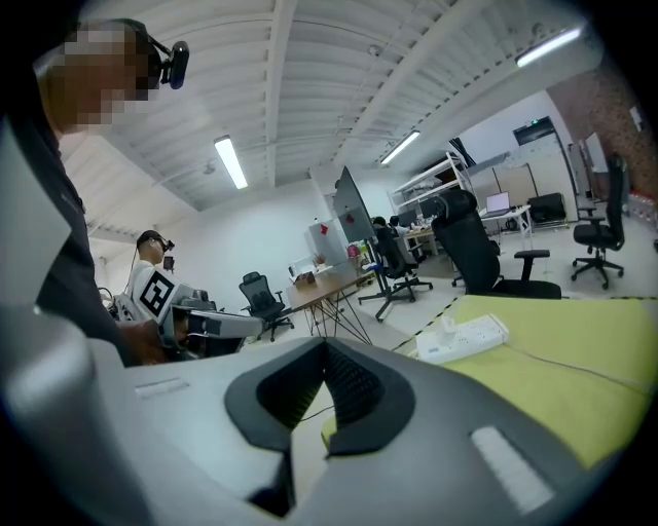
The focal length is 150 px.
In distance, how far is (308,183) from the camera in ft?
10.707

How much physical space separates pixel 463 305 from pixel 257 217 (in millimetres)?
3305

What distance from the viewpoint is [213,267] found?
8.724 ft

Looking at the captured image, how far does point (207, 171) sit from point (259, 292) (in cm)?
201.9

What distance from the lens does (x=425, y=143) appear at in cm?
276.5

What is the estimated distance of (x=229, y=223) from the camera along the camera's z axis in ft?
9.128

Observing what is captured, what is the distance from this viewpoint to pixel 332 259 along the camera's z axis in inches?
111.06

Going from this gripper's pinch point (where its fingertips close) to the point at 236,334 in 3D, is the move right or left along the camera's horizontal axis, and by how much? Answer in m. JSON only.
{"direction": "left", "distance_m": 0.115}

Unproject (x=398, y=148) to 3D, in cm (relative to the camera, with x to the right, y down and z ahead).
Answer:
(142.3, -223.4, 254.8)

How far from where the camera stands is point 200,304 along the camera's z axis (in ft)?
0.643

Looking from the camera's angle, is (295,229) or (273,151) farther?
(295,229)

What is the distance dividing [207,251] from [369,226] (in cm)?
302.4

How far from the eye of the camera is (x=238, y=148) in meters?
1.787

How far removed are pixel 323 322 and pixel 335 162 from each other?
3284mm

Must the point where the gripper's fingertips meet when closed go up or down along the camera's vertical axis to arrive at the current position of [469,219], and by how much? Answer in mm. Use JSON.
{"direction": "up", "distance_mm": 313}

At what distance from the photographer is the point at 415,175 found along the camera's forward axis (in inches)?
164.27

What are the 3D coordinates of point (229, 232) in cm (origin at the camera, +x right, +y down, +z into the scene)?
(-192.8, -55.2, 278.0)

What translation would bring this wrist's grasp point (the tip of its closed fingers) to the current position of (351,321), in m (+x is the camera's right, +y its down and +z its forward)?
(0.332, 0.763, 1.892)

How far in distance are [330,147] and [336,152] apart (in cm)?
27.5

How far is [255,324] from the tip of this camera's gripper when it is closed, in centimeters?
13.6

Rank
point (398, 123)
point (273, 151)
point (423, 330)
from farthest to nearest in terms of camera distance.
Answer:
point (398, 123) > point (273, 151) > point (423, 330)

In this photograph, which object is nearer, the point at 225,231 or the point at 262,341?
the point at 262,341

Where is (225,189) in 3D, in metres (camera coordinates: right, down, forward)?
(-1.984, -1.393, 2.587)

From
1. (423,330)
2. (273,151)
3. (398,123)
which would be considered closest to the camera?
(423,330)

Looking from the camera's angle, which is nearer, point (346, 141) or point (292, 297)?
point (292, 297)

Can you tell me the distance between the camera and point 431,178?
3685 millimetres

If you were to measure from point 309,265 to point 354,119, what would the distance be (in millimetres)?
2500
